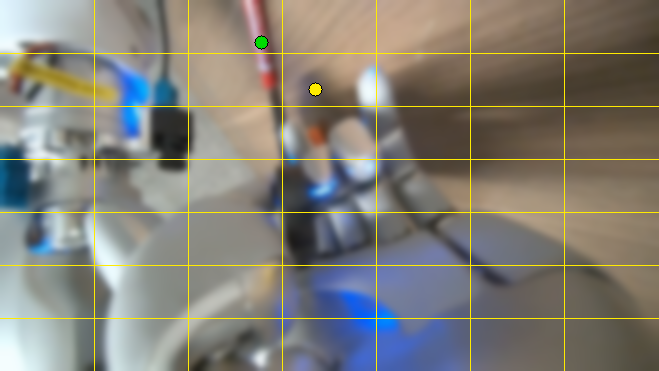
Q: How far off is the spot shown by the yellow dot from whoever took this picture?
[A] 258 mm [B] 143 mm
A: A
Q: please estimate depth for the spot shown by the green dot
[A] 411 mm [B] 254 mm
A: B
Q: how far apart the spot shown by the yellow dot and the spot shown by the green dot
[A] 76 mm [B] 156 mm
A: A
